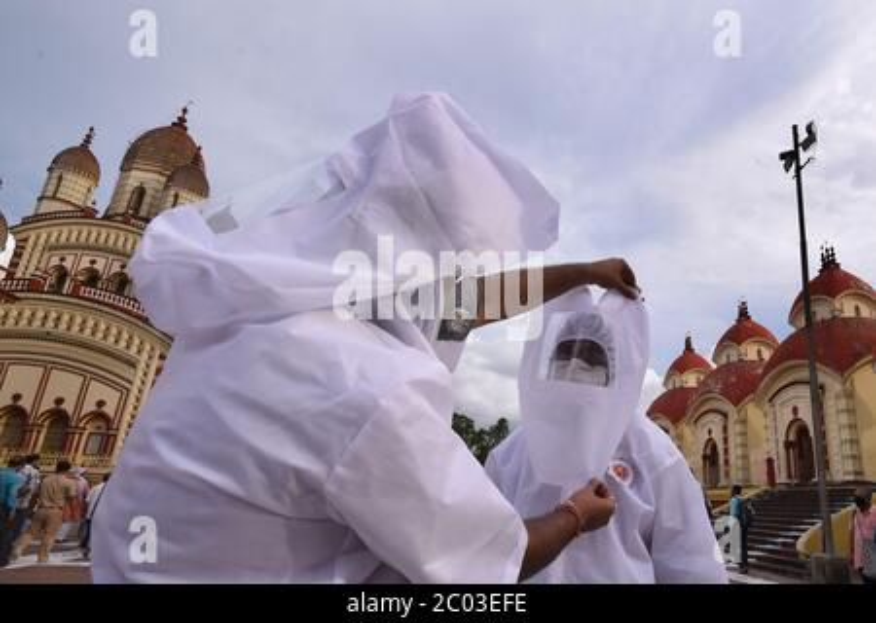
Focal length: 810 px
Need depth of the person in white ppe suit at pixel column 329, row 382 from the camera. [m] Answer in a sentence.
Along the camera's viewing axis, the person in white ppe suit at pixel column 329, row 382 is 1.42 meters out.

